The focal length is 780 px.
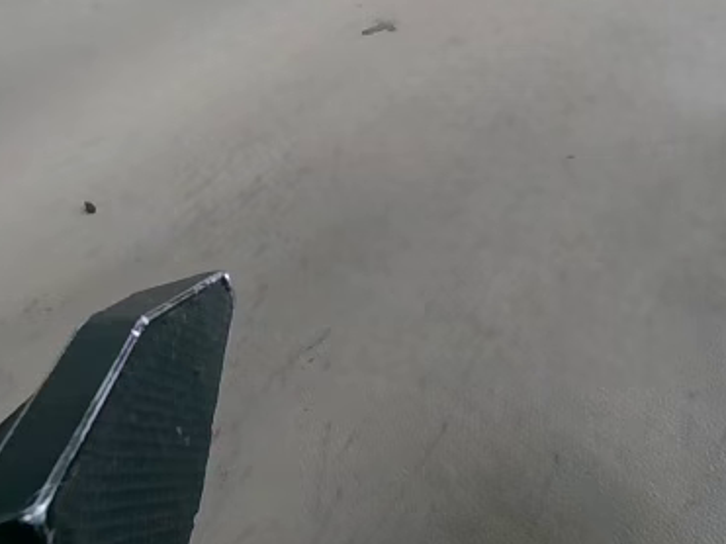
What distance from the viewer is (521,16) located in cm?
19.5

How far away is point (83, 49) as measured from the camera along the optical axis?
207 millimetres

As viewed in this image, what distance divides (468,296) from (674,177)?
5.2 centimetres

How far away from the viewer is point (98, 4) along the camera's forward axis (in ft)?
0.72

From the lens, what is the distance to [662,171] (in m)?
0.15

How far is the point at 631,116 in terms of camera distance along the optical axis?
0.17m

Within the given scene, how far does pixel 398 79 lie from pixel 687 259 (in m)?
0.08

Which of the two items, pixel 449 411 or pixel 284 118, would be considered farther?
pixel 284 118

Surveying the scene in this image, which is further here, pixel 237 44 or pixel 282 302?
pixel 237 44

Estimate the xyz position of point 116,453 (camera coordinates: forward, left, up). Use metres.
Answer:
(0.070, 0.022, -0.016)

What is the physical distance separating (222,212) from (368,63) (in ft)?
0.18

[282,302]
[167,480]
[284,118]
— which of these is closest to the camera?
[167,480]

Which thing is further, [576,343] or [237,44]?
[237,44]

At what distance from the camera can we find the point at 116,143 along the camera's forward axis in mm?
181

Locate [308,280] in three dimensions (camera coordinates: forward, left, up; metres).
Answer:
(0.149, 0.010, -0.002)

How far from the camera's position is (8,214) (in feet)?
0.56

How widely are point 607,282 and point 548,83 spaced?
60 millimetres

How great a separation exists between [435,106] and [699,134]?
0.192 feet

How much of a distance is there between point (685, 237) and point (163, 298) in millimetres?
100

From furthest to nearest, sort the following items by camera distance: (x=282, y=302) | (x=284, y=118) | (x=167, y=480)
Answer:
(x=284, y=118)
(x=282, y=302)
(x=167, y=480)

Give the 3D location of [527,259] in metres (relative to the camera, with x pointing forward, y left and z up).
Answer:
(0.145, -0.031, 0.002)

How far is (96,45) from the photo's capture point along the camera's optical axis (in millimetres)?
207

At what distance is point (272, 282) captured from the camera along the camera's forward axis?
0.15m
